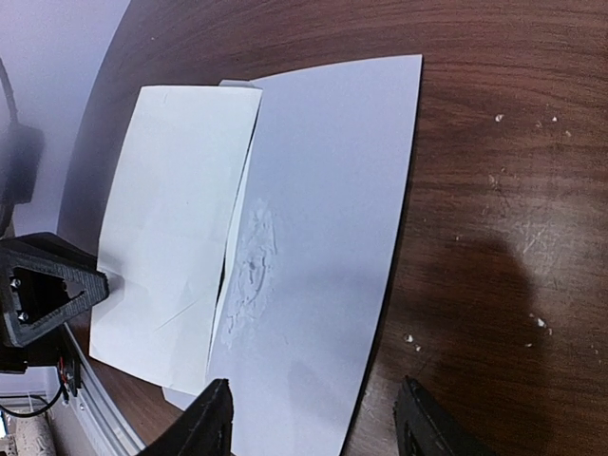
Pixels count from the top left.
To widen the gap between the envelope at 323,210 and the letter at 176,237 by nudging only the letter at 176,237, which side of the letter at 176,237 do you touch, left or right, in the camera's view?
Right
Which way would a fan aimed from the envelope at 323,210 at the letter at 176,237 push the air, left or right as seen by the camera?
Left
